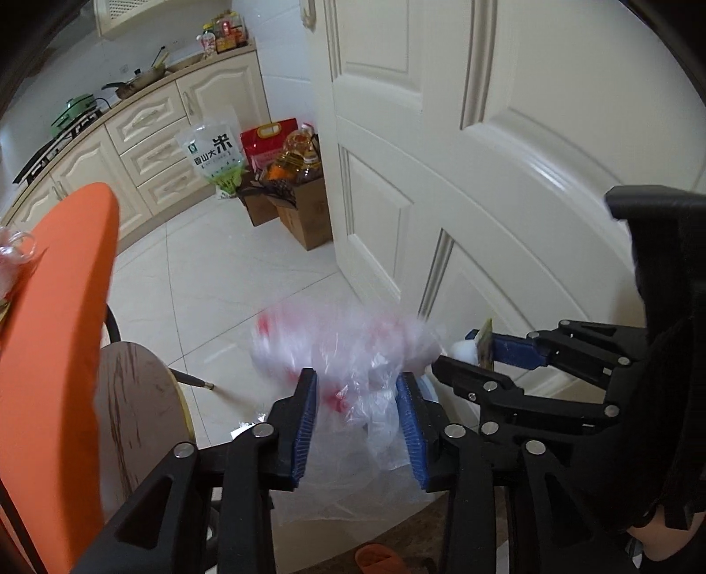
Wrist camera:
Operator: I'd like the distance from the camera to the rice bag. Answer in a sentence.
Robot: The distance from the camera to the rice bag is 100.4 cm.
Operator: Which sits further from the lens, the spot at (402, 304) or the spot at (252, 131)? Answer in a sentence.
Robot: Ranking the spot at (252, 131) and the spot at (402, 304) by depth, the farther comes out as the spot at (252, 131).
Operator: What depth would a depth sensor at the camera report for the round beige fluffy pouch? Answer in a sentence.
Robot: I don't see any round beige fluffy pouch in this image.
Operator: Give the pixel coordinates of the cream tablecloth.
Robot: This image doesn't seem to have a cream tablecloth in it.
